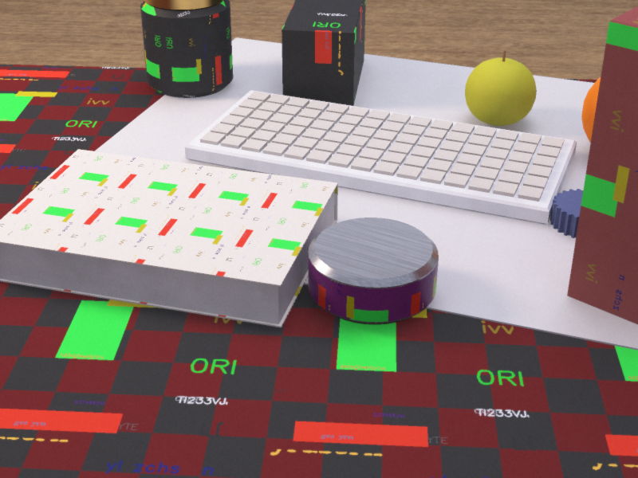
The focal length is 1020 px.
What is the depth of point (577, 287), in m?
0.67
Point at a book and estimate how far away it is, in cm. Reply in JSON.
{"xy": [168, 235], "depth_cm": 68.1}
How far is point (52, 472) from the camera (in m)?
0.54
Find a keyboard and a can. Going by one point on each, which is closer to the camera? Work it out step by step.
Keyboard: at (391, 154), depth ≈ 82.3 cm
Can: at (372, 270), depth ≈ 63.9 cm
Compare the depths: 63.9 < 82.3
Closer: can
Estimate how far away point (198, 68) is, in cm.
94.6
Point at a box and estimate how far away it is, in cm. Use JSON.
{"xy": [324, 50], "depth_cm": 91.9}
